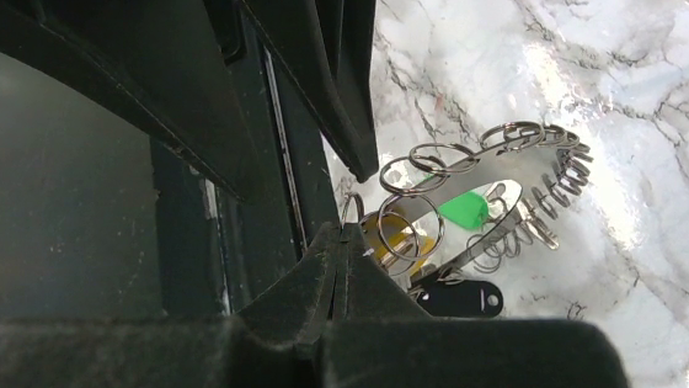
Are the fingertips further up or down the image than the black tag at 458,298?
up
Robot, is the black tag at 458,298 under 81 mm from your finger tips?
no
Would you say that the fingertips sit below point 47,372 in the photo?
no
